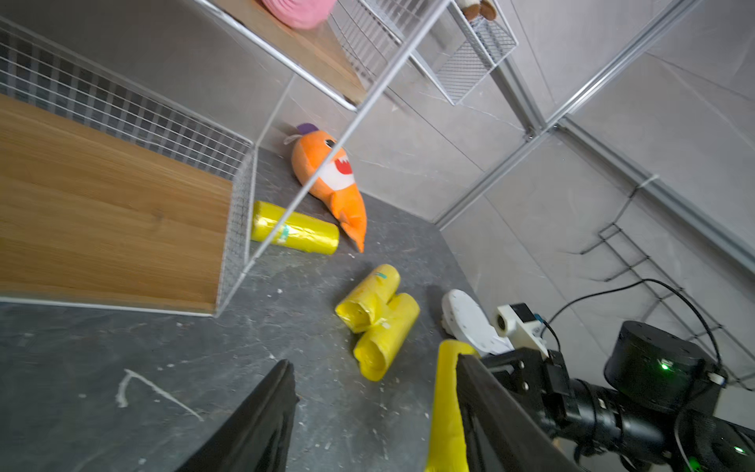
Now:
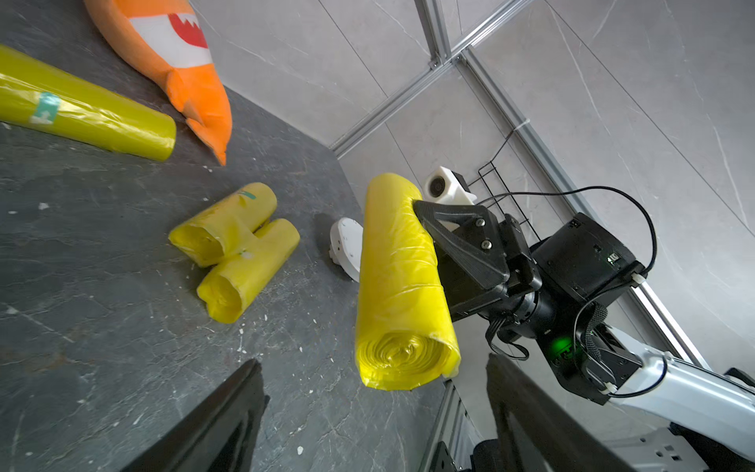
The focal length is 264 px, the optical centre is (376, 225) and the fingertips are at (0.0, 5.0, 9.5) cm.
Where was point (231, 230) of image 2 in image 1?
[376, 305]
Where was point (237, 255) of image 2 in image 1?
[379, 324]
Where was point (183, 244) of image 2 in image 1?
[343, 314]
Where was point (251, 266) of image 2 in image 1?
[389, 334]
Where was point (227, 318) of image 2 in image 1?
[373, 377]
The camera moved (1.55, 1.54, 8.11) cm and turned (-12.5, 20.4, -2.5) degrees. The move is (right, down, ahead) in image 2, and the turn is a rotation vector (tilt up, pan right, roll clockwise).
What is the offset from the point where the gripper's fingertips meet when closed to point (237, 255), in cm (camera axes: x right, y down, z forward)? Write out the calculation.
In image 1: (379, 324)
Lens distortion: small
With the camera's turn undone = (379, 324) rotated by (12.5, -20.4, 2.5) degrees = (280, 264)
Disparity in x = 280 − 237 = 43 px
Pixels from centre = 280 − 376 = -96 px
Depth = (focal length × move right − pixels from centre × move ahead) ÷ disparity = (264 × 1.55 − (-96) × 8.11) ÷ 43 = (409.2 − (-778.56)) ÷ 43 = 1187.76 ÷ 43 = 27.6 cm
Right of the camera ≈ -14.5 cm
Down from the camera ≈ 2.9 cm
Offset = (right, down, depth) − fingertips = (-14.5, 2.9, 27.6) − (0.0, 5.0, 9.5) = (-14.5, -2.1, 18.1) cm
Between the fingers? no
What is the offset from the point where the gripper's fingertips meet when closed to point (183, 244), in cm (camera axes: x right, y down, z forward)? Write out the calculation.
In image 1: (343, 314)
Lens distortion: small
With the camera's turn undone = (343, 314) rotated by (12.5, -20.4, 2.5) degrees = (240, 256)
Disparity in x = 240 − 183 = 57 px
Pixels from centre = 240 − 376 = -136 px
Depth = (focal length × move right − pixels from centre × move ahead) ÷ disparity = (264 × 1.55 − (-136) × 8.11) ÷ 57 = (409.2 − (-1102.96)) ÷ 57 = 1512.16 ÷ 57 = 26.5 cm
Right of the camera ≈ -19.4 cm
Down from the camera ≈ 1.7 cm
Offset = (right, down, depth) − fingertips = (-19.4, 1.7, 26.5) − (0.0, 5.0, 9.5) = (-19.4, -3.3, 17.0) cm
Between the fingers? no
